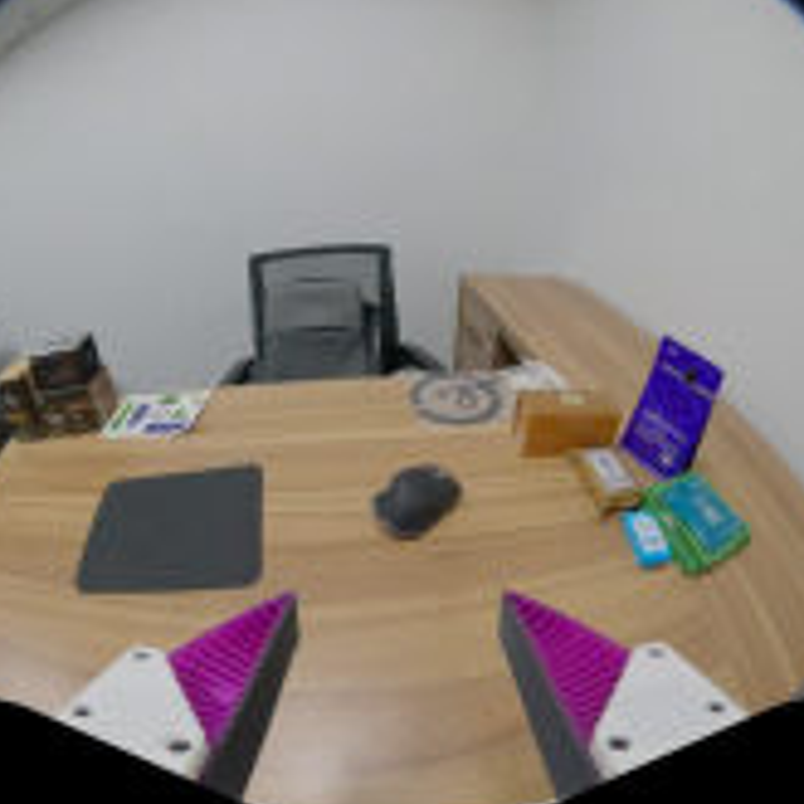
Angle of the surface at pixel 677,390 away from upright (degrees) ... 10
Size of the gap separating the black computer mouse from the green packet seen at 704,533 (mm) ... 231
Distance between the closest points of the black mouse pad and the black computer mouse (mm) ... 139
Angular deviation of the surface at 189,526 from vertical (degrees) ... 89
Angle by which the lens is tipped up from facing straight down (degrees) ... 59
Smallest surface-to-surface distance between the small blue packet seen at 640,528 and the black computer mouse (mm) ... 216
